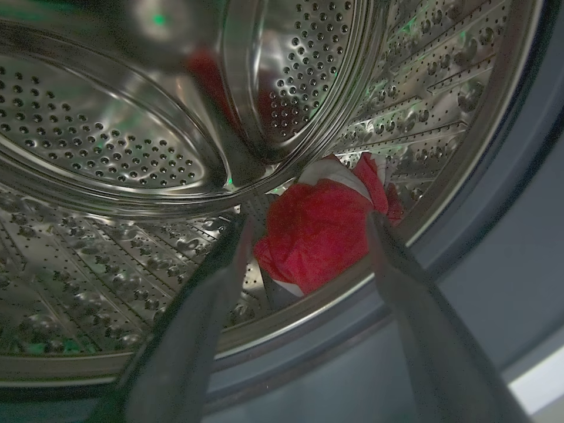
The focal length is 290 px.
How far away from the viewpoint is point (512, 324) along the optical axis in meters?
0.14

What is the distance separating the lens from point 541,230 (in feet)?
0.43

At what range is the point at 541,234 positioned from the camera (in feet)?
0.43

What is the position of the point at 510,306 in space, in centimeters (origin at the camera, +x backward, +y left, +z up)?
(-13.9, -12.0, -5.0)

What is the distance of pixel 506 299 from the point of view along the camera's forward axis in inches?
5.54

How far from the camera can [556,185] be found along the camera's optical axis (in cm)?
12.3

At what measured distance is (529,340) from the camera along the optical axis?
13.1 cm

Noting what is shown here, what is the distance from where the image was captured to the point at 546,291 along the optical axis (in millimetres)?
128

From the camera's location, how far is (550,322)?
0.13m

